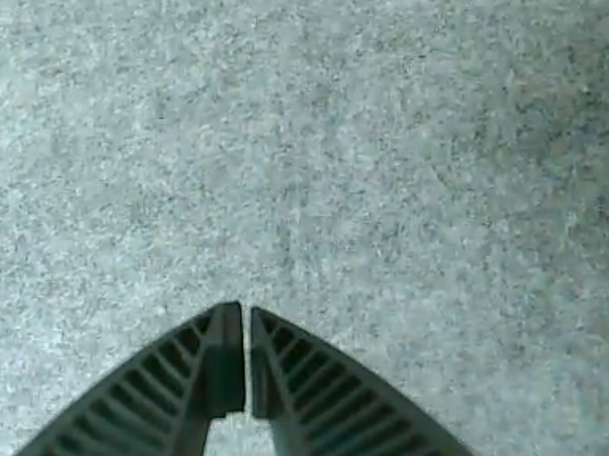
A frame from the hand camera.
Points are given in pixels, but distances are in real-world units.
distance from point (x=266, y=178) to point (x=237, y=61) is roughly 5 centimeters
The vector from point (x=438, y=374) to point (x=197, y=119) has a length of 15 centimeters.
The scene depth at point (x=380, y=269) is 29 centimeters.
